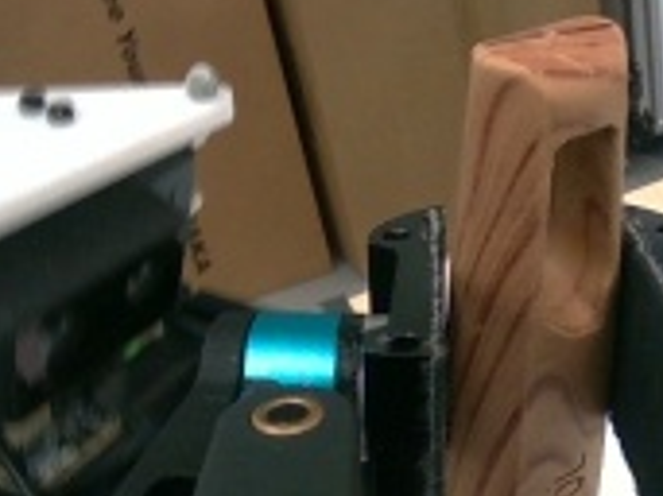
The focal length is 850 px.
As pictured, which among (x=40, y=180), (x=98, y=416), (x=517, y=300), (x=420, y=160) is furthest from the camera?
(x=420, y=160)

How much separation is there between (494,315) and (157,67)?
70.61 inches

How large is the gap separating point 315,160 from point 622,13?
86.3 cm

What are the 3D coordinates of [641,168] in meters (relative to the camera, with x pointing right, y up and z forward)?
(0.831, 0.213, 2.167)

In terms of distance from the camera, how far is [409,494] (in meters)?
0.083

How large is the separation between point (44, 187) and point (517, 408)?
87 millimetres

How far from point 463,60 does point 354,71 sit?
26.0cm

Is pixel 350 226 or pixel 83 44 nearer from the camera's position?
pixel 83 44

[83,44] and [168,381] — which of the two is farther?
[83,44]

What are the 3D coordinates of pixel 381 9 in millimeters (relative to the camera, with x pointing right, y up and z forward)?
(114, 515, 1818)

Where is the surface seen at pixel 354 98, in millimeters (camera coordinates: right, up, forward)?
(58, 330, 1874)

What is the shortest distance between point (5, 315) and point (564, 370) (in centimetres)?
9.4

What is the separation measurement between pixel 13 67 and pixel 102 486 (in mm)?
1703

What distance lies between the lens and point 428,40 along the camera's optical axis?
6.137 feet

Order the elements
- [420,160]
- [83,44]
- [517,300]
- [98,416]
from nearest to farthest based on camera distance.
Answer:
[517,300] < [98,416] < [83,44] < [420,160]

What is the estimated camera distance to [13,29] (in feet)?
5.554

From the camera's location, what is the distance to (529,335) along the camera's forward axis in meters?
0.088

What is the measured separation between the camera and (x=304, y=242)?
205.0 cm

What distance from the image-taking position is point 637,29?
203.6 centimetres

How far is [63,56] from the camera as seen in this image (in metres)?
1.739

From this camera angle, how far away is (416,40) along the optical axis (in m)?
1.863

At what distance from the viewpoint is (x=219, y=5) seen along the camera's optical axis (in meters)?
1.802
